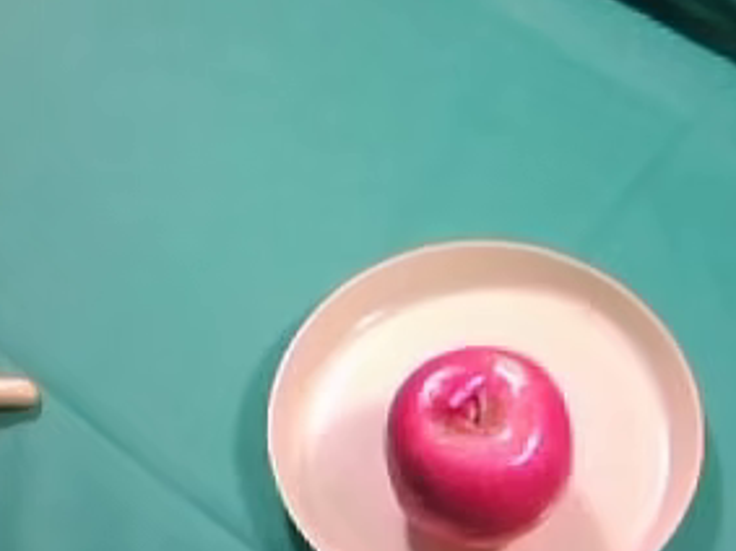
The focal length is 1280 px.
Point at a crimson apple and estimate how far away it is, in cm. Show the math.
Position in the image: (485, 440)
Edge pixels: (467, 348), (492, 541)
Size in the image = sqrt((492 - 467)^2 + (541 - 348)^2) = 195 px
Physical size ≈ 7.6 cm
Distance from the camera = focal length * physical size / size in the image = 1280 * 7.6 / 195 = 49.9 cm
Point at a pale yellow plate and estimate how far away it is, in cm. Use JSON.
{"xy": [633, 370], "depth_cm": 56.9}
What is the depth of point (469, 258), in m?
0.591
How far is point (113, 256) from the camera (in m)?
0.615
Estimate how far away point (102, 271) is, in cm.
61.0
